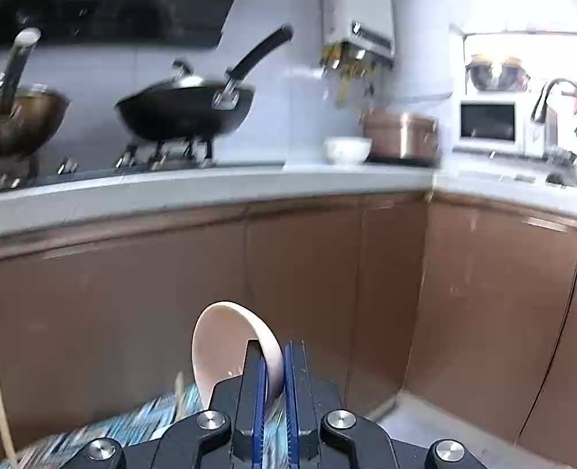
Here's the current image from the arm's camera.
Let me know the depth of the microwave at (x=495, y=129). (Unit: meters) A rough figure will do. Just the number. 1.20
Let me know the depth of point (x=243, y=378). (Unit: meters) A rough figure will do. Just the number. 0.10
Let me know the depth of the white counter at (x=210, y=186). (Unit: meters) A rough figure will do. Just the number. 0.49
